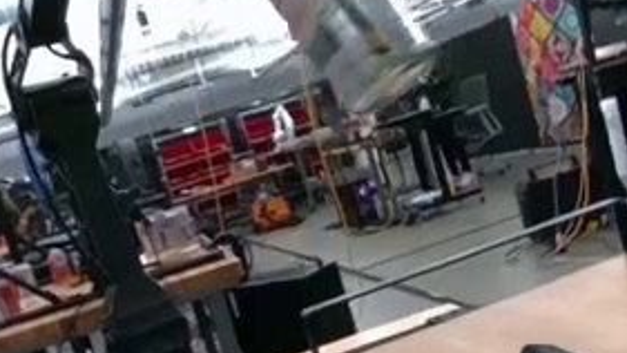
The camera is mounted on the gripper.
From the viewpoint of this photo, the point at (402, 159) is 532.9 cm away.
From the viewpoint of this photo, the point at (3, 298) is 213.5 cm away.
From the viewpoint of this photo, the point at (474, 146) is 534.1 cm away.
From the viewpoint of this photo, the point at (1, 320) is 201.2 cm away.
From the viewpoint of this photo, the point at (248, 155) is 498.9 cm away.
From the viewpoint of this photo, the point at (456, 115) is 520.0 cm away.
